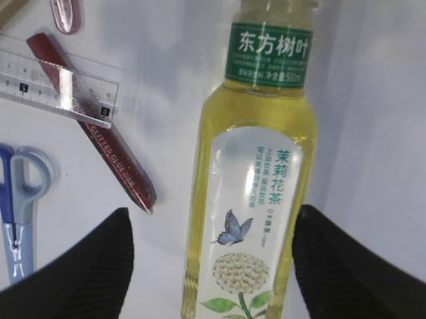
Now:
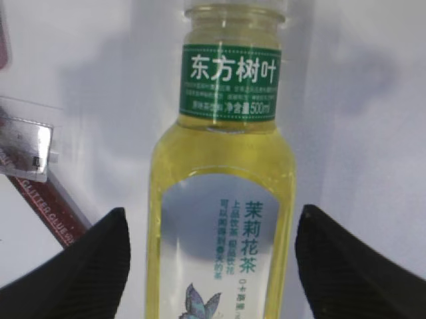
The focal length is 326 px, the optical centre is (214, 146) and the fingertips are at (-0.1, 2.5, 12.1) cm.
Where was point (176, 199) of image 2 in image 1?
[221, 144]
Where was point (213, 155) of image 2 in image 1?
[252, 112]
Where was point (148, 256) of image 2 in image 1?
[196, 185]
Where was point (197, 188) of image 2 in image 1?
[238, 137]
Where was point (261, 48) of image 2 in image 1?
[297, 29]
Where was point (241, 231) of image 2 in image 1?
[272, 172]
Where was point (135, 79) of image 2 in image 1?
[186, 47]
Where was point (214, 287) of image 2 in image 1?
[248, 213]
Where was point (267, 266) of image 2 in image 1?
[290, 200]
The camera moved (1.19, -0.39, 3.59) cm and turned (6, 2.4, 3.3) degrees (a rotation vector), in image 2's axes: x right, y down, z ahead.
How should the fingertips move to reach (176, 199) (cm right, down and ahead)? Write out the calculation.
Match in image 1: (221, 144)
Lens distortion: small
Without the rotation = (221, 144) rotated by (-6, -2.4, -3.3) degrees = (208, 178)
Parallax in x = 208 - 176 = 32 px
Pixels from centre = 208 - 214 = -6 px
Depth = (focal length × move right - pixels from centre × move ahead) / parallax = (326 × 1.19 - (-6) × 3.59) / 32 = (387.94 - (-21.54)) / 32 = 409.48 / 32 = 12.8 cm
Right of the camera = (x - centre x) × depth / focal length = (176 - 214) × 12.8 / 326 = -1.5 cm
Down from the camera = (y - centre y) × depth / focal length = (199 - 146) × 12.8 / 326 = 2.1 cm
From the fingertips = (right, down, depth) - fingertips = (-1.5, 2.1, 12.8) - (-0.1, 2.5, 12.1) = (-1.4, -0.4, 0.7) cm
Between the fingers? maybe
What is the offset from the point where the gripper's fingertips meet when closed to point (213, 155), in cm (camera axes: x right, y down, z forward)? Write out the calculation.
Match in image 1: (252, 112)
Lens distortion: small
Without the rotation = (252, 112) rotated by (-6, -2.4, -3.3) degrees = (237, 145)
Parallax in x = 237 - 213 = 24 px
Pixels from centre = 237 - 214 = 23 px
Depth = (focal length × move right - pixels from centre × move ahead) / parallax = (326 × 1.19 - 23 × 3.59) / 24 = (387.94 - 82.57) / 24 = 305.37 / 24 = 12.7 cm
Right of the camera = (x - centre x) × depth / focal length = (213 - 214) × 12.7 / 326 = 0.0 cm
Down from the camera = (y - centre y) × depth / focal length = (155 - 146) × 12.7 / 326 = 0.4 cm
From the fingertips = (right, down, depth) - fingertips = (0.0, 0.4, 12.7) - (-0.1, 2.5, 12.1) = (0.1, -2.1, 0.6) cm
Between the fingers? maybe
